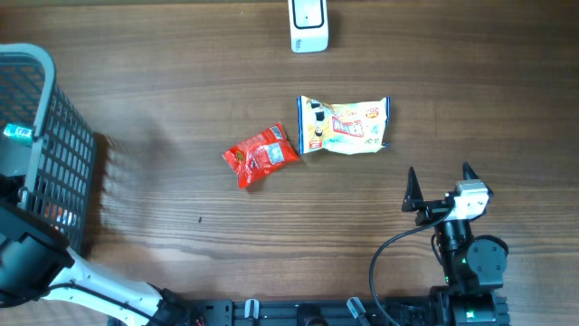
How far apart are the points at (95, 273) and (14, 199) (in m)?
0.28
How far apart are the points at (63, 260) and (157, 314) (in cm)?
20.6
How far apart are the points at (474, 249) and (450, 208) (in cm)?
10.2
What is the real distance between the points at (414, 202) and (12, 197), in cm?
70.1
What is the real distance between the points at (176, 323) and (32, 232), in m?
0.34
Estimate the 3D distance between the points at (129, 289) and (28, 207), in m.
0.30
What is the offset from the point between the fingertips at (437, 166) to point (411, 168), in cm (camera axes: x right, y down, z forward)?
-5.1, 0.5, -1.0
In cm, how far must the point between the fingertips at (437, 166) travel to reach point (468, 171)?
5.3
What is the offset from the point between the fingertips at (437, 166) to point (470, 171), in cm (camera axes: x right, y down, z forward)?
5.1, 0.9, -2.2
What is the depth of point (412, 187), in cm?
70.9
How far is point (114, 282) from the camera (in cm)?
60.7
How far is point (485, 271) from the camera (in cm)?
58.1
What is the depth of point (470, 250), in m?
0.59
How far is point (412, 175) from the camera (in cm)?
72.8
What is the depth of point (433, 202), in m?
0.69
